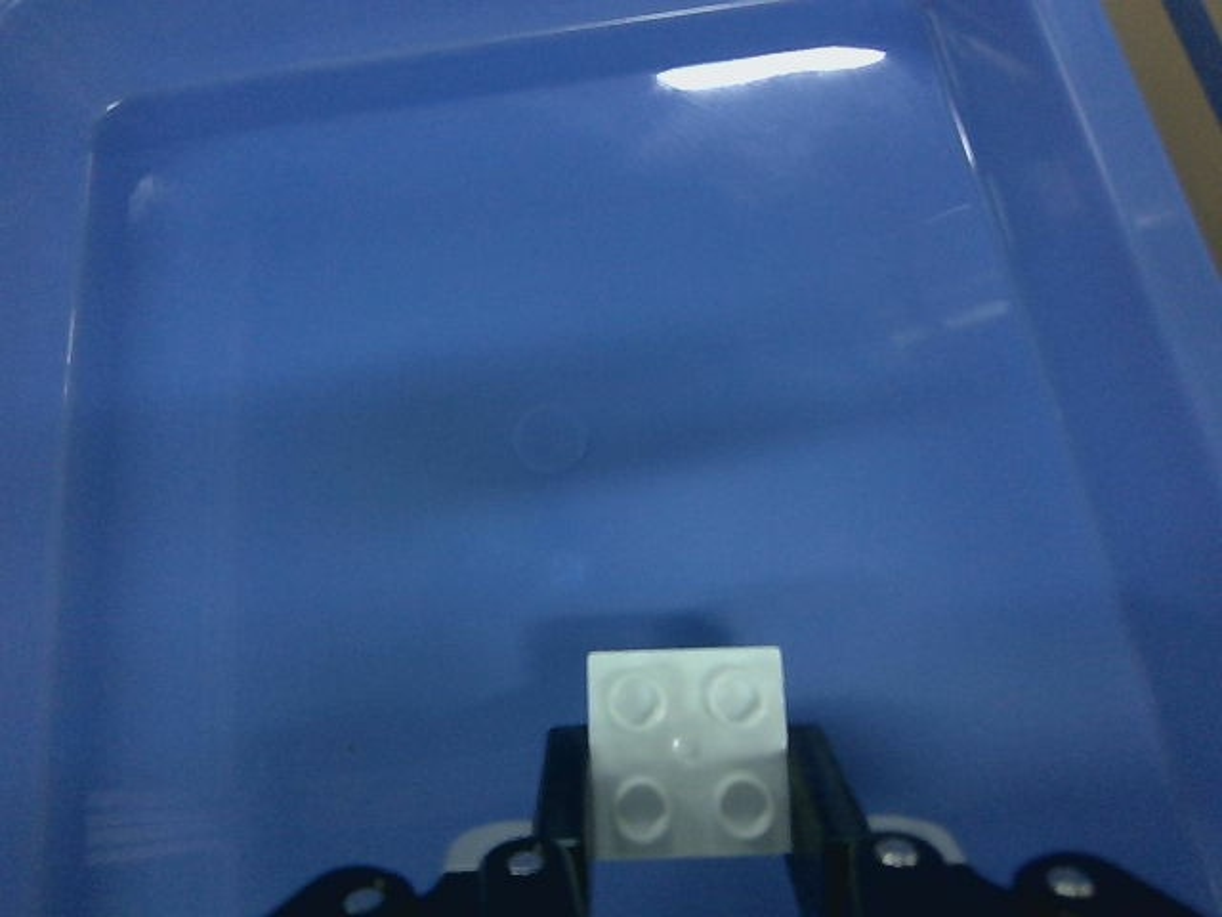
Query: 5.7cm: is the white block near 688,751 wider than that? True or false?
Result: false
